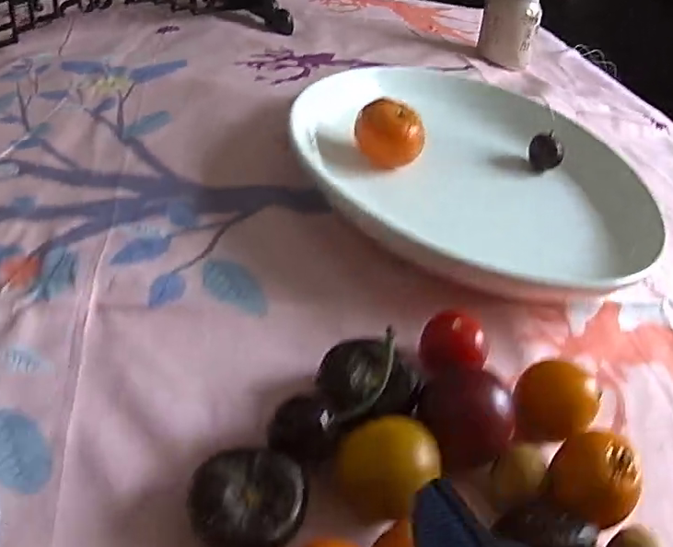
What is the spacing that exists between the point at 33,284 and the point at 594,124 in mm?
499

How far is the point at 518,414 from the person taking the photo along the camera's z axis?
0.22 metres

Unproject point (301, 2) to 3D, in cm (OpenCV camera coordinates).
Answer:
(-2.9, -35.7, 68.8)

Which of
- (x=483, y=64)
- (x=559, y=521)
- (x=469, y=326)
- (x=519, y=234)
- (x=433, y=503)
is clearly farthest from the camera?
(x=483, y=64)

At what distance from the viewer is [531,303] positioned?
29.6 centimetres

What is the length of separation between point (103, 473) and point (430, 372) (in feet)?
0.46

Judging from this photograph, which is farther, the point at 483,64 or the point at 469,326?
the point at 483,64

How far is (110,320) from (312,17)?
525 mm

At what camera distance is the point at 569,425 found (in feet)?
0.69

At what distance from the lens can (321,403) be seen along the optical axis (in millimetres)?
197

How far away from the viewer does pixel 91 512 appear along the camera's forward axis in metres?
0.17

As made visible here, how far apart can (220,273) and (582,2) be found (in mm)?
2659

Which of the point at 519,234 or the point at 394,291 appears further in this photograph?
the point at 519,234

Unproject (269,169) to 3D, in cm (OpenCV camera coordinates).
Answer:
(-4.0, -6.4, 34.6)

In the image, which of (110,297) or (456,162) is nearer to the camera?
(110,297)

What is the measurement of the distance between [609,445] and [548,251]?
0.16 meters

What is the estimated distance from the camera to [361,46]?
1.857 feet

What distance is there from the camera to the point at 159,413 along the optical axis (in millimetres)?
209

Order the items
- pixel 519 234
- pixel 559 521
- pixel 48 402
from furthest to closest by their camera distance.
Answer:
pixel 519 234 > pixel 48 402 > pixel 559 521

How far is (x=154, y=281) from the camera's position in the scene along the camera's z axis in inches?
10.37

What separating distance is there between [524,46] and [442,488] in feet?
1.93

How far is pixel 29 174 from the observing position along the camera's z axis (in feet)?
1.06

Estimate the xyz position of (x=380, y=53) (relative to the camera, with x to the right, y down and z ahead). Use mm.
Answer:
(54, -224, 553)
